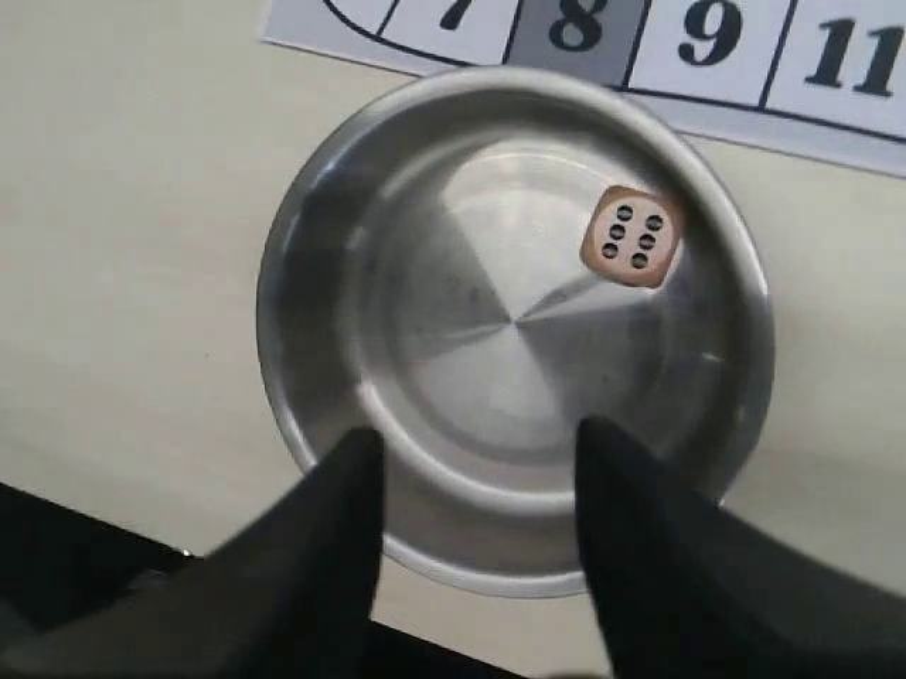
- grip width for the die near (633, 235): 2.9 cm
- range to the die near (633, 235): 22.8 cm
